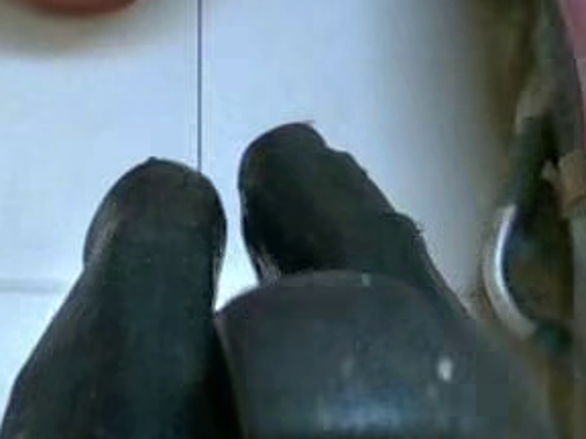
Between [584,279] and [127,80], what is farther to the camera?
[127,80]

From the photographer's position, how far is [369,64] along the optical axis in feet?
2.925

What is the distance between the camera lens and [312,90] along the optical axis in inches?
34.42

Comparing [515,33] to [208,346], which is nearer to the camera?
[208,346]

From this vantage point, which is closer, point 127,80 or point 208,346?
point 208,346

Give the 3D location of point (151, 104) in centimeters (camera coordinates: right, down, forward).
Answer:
(-14.7, -12.0, 84.9)

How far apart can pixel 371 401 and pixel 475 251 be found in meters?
0.787

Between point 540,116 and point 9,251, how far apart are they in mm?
513

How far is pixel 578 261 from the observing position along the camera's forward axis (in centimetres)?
63.9

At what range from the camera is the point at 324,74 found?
0.882 meters

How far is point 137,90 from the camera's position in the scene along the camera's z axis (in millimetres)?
851

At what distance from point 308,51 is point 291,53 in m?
0.018

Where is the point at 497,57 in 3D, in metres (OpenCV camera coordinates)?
(0.217, -0.175, 0.912)

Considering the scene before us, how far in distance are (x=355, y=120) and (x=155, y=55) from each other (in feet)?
0.725

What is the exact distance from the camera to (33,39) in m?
0.851

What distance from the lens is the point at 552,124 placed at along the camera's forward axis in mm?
764

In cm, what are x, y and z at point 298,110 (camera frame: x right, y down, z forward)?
(0.5, -11.4, 86.6)

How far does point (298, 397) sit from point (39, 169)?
2.571ft

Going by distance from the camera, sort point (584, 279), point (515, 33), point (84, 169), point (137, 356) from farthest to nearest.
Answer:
point (515, 33) > point (84, 169) > point (584, 279) > point (137, 356)

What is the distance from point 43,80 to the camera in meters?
0.840

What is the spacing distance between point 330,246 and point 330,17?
0.858 metres

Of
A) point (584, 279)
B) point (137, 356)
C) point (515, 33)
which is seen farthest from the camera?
point (515, 33)

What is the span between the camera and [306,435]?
6.9 cm
